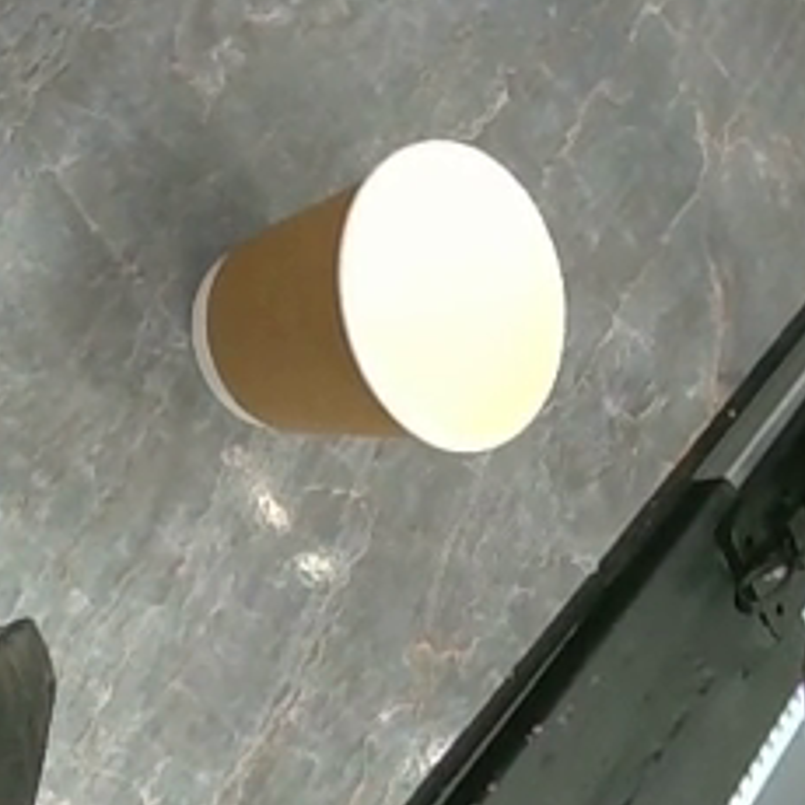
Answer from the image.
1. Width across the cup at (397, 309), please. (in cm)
Approximately 10.8 centimetres.
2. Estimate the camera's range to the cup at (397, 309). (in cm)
Estimated at 37.5 centimetres.
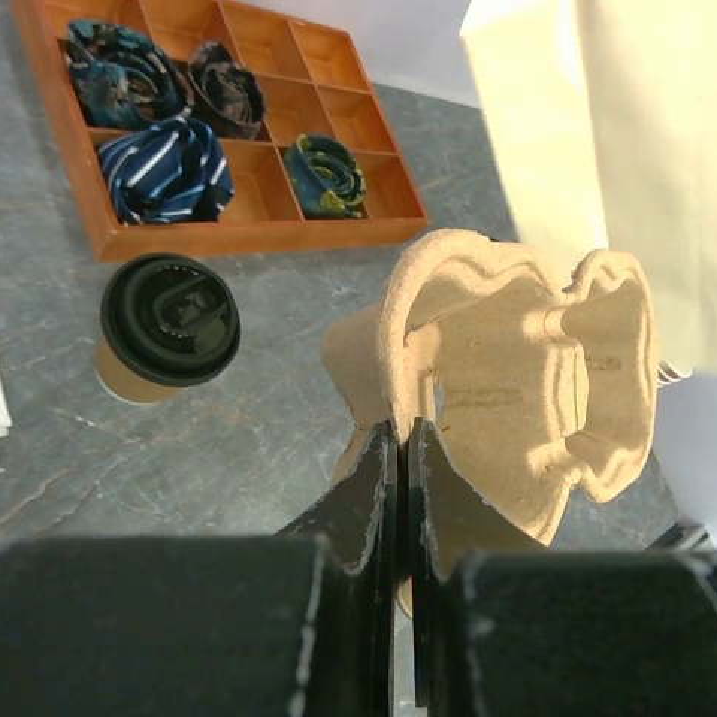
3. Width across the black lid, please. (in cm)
Approximately 8.1 centimetres.
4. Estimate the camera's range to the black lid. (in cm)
Estimated at 36.6 centimetres.
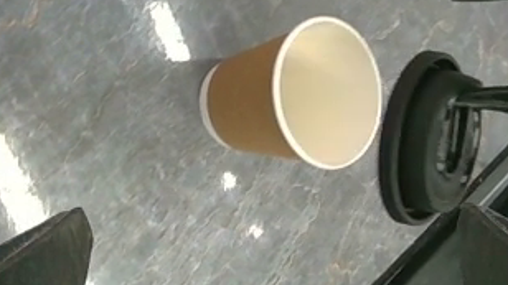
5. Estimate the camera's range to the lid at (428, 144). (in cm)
Estimated at 30.0 centimetres.
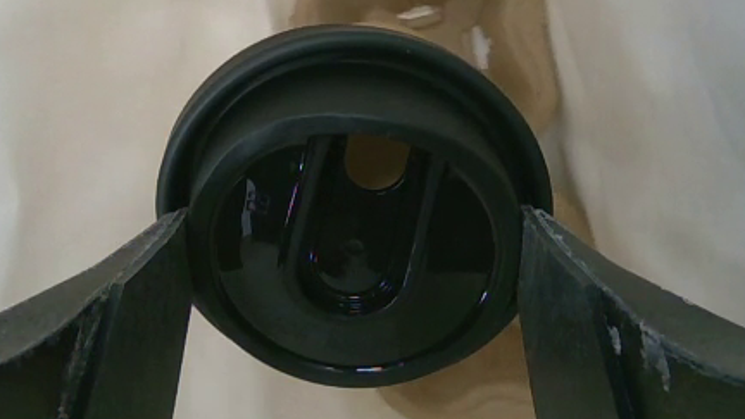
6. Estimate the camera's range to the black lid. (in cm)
Estimated at 14.1 centimetres.
